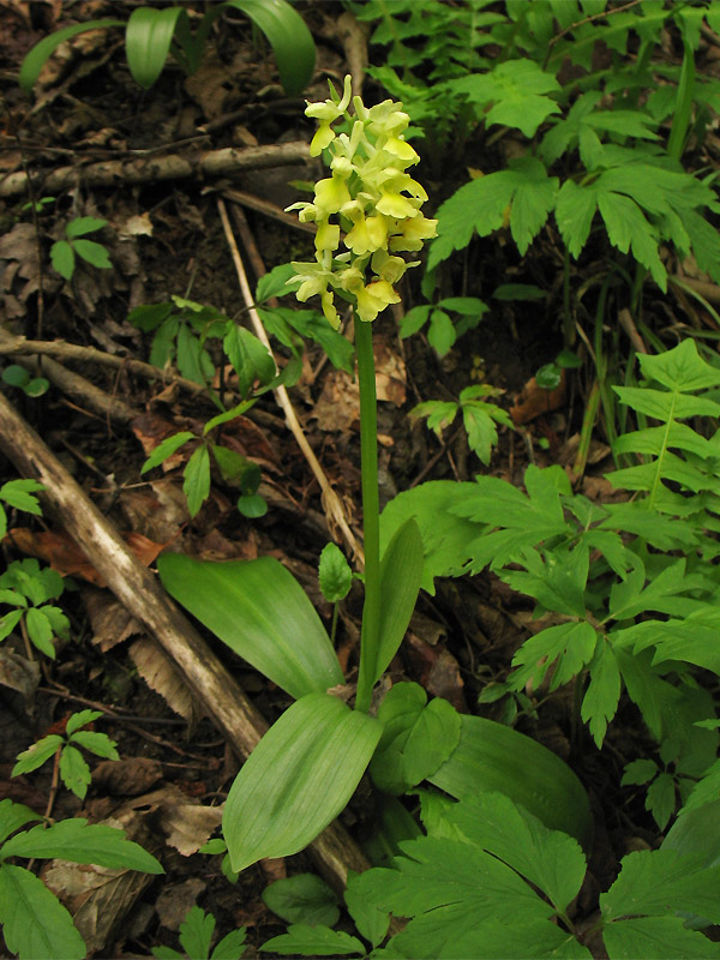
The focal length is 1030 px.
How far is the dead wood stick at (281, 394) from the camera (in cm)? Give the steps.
Edges: (217, 205), (360, 569)
Physical span ≈ 17.8 cm
Span in the image = √((360 - 217)² + (569 - 205)²) = 391 px
Distance = focal length × physical span / span in the image = 1030 × 17.8 / 391 = 46.9 cm
